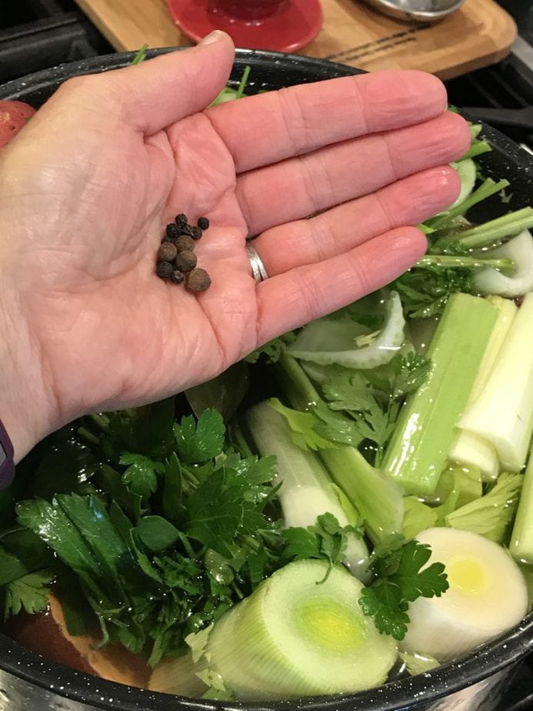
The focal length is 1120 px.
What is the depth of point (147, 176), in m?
0.44
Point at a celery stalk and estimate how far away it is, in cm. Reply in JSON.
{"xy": [441, 395], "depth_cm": 46.5}
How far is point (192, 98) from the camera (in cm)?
45.0
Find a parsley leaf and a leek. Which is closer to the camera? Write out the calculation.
Parsley leaf: at (372, 399), depth ≈ 45.5 cm
Leek: at (294, 639), depth ≈ 39.7 cm
Compare the depths: 39.7 < 45.5
Closer to the camera: leek
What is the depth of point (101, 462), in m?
0.43
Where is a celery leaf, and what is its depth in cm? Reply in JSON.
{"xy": [490, 509], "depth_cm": 45.1}
